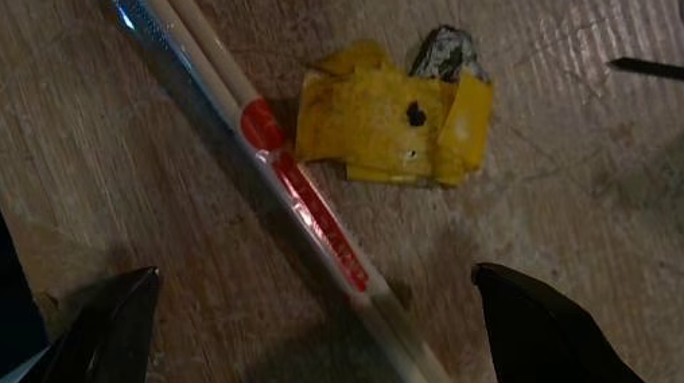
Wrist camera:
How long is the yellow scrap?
About 4.1 centimeters
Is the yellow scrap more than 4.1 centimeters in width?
No
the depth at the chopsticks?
About 11.3 centimeters
